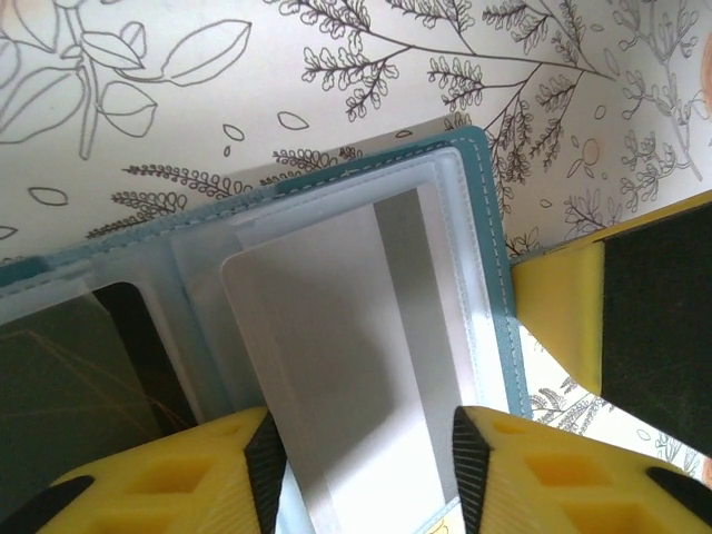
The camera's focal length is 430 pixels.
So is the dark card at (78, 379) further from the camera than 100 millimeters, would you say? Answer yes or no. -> no
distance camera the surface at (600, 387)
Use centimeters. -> 9.7 centimeters or so.
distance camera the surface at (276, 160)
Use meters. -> Depth: 0.093 meters.
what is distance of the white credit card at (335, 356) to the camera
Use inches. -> Its depth is about 3.9 inches.
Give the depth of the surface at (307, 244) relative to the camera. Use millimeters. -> 92 millimeters from the camera.
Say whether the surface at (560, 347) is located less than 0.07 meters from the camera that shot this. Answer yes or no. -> no
